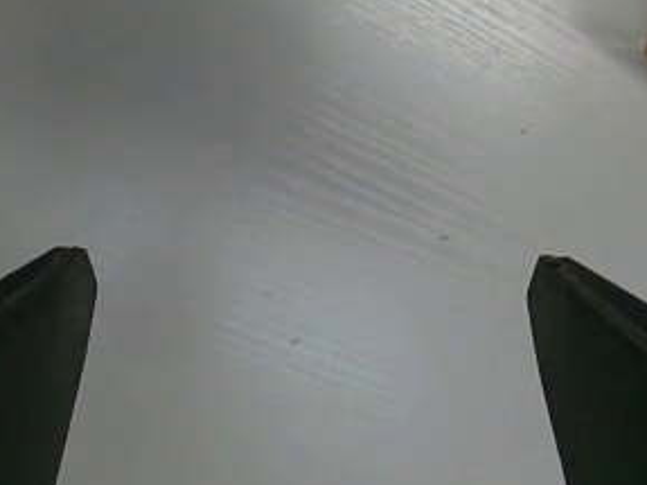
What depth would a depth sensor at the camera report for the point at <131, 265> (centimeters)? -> about 31.9 centimeters
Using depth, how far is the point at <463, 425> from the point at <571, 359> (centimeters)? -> about 24.0 centimeters
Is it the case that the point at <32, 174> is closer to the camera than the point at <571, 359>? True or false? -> false
